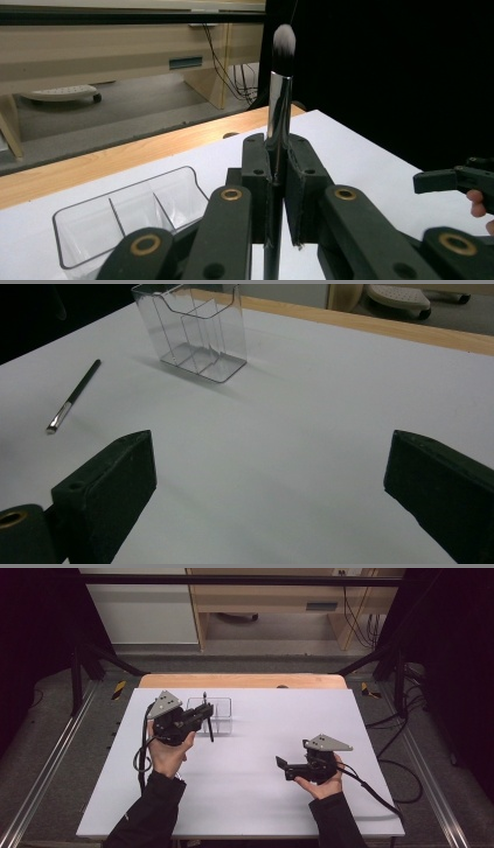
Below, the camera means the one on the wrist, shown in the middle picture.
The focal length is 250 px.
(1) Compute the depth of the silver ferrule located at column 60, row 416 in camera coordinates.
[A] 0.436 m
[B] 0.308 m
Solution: B
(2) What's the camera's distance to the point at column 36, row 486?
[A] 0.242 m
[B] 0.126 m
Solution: A
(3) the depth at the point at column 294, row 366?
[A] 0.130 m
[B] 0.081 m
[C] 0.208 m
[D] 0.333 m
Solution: D
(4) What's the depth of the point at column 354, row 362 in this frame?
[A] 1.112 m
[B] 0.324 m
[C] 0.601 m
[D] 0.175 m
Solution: B
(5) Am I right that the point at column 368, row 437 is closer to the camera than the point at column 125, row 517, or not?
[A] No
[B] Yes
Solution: A
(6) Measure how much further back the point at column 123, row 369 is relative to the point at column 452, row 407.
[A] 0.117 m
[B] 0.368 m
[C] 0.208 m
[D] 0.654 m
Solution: A
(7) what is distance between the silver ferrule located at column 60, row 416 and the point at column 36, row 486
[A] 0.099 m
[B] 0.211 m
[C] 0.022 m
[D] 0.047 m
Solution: A
